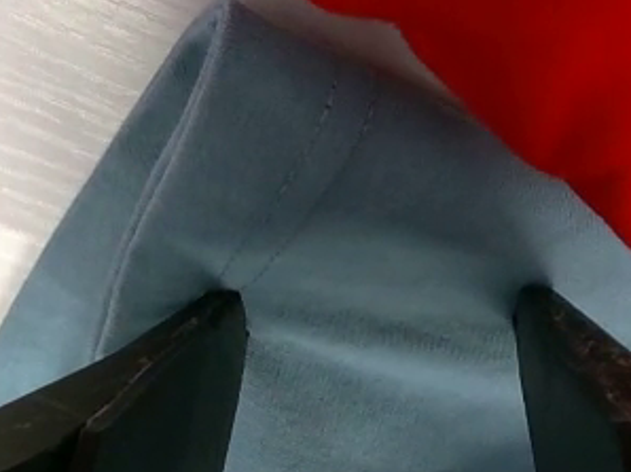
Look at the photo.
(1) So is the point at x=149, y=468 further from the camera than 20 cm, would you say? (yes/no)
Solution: No.
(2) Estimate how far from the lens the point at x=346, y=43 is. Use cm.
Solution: 12.0
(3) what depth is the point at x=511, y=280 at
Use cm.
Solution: 13.9
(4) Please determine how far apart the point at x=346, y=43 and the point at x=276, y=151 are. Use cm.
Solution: 1.9
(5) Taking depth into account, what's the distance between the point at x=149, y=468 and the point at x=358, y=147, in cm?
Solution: 5.4
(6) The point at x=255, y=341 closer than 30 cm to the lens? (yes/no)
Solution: Yes.
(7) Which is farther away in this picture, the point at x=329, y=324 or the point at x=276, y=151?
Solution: point at x=329, y=324
